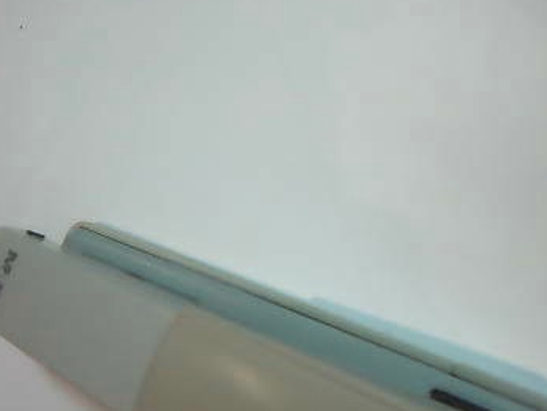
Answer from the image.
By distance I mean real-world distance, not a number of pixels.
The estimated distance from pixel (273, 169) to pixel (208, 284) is 34 millimeters.
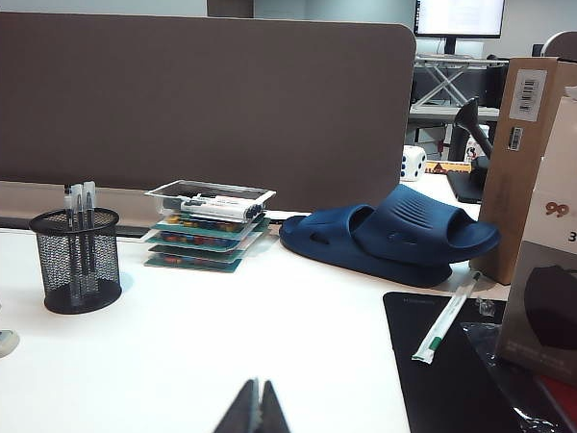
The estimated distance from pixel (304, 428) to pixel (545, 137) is 447 millimeters.
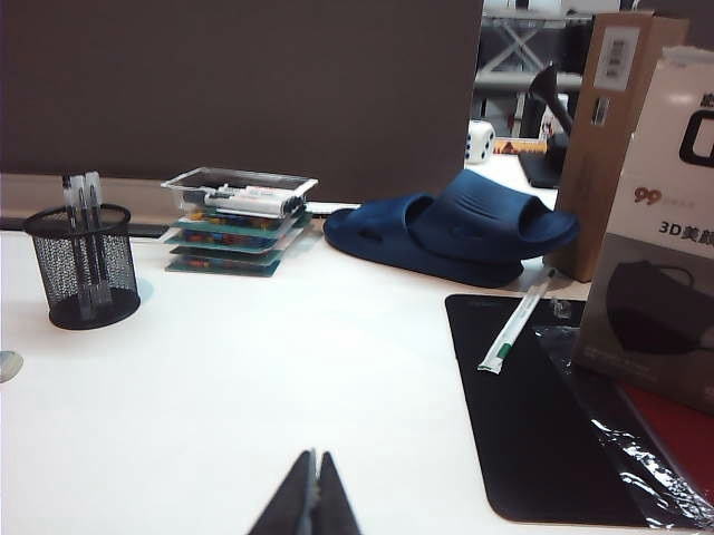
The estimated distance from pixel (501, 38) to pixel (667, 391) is 3629 millimeters.
